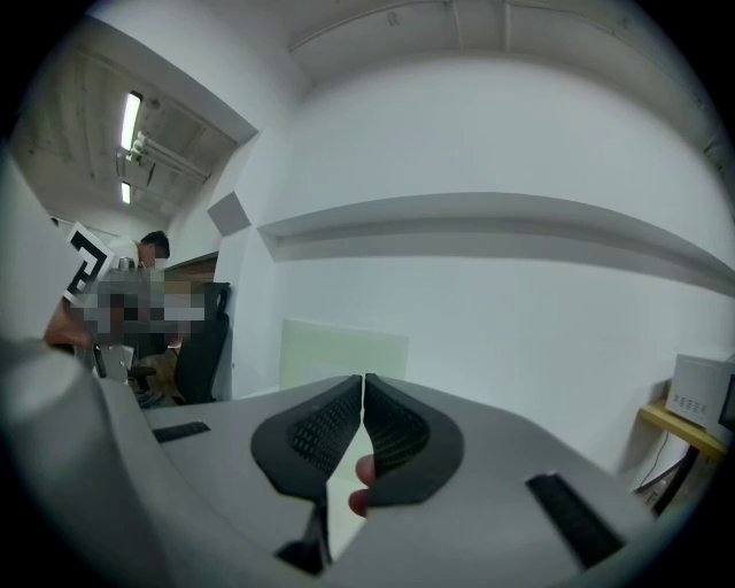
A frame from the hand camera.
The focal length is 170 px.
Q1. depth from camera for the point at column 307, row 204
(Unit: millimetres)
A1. 664 millimetres

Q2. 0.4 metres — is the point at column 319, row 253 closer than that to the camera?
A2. No

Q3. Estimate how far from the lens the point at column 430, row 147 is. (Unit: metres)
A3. 0.49 metres

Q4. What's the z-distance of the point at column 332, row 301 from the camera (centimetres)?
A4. 74 centimetres

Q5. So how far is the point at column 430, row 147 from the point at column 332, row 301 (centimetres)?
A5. 71 centimetres

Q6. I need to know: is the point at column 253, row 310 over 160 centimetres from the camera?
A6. No

